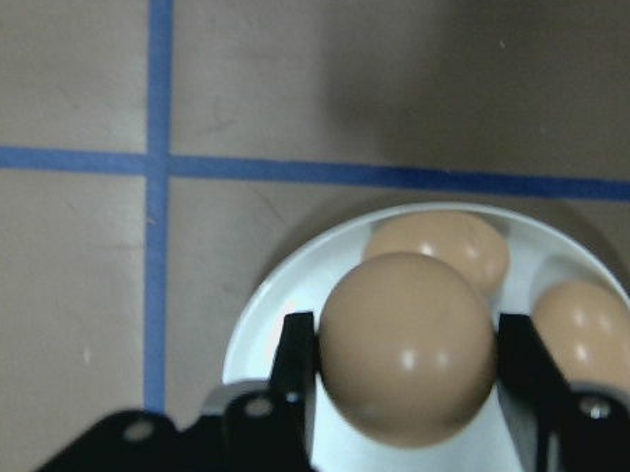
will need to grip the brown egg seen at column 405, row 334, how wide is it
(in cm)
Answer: 3.8
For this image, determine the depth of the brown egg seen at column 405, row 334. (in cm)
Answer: 13.4
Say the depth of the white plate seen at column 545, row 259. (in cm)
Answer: 27.2
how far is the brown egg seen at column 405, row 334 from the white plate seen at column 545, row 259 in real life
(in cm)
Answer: 15.7
